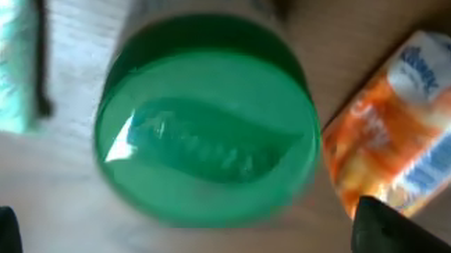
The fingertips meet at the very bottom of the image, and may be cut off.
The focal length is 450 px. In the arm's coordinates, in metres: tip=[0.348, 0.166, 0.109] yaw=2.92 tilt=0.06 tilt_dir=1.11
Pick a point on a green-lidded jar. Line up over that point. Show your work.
Green-lidded jar: at (206, 127)
Where the gripper would land: (178, 139)
Offset right in the picture ≈ 0.007 m
Offset up in the picture ≈ 0.005 m
Picture right, in the arm's axes = (cos(yaw), sin(yaw)) = (cos(2.92), sin(2.92)) = (-0.976, 0.220)
Picture up, in the arm's axes = (-sin(yaw), cos(yaw)) = (-0.220, -0.976)
Move = offset right * picture right + offset up * picture up = 0.007 * (-0.976, 0.220) + 0.005 * (-0.220, -0.976) = (-0.008, -0.003) m
Target = tip + move = (0.348, 0.166) + (-0.008, -0.003) = (0.340, 0.163) m
Length of the move = sqrt((-0.008)^2 + (-0.003)^2) = 0.009 m
Lined up already (within 0.02 m)? 0.009 < 0.02, so yes
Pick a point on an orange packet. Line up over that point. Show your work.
Orange packet: at (429, 117)
Where the gripper would land: (178, 139)
Offset right in the picture ≈ 0.092 m
Offset up in the picture ≈ -0.016 m (measured in the arm's xy plane; from this camera angle, the point appears above the landing spot)
Picture right, in the arm's axes = (cos(yaw), sin(yaw)) = (cos(2.92), sin(2.92)) = (-0.976, 0.220)
Picture up, in the arm's axes = (-sin(yaw), cos(yaw)) = (-0.220, -0.976)
Move = offset right * picture right + offset up * picture up = 0.092 * (-0.976, 0.220) + (-0.016) * (-0.220, -0.976) = (-0.086, 0.036) m
Target = tip + move = (0.348, 0.166) + (-0.086, 0.036) = (0.262, 0.202) m
Length of the move = sqrt((-0.086)^2 + 0.036^2) = 0.093 m
Lined up already (within 0.02 m)? 0.093 >= 0.02, so no
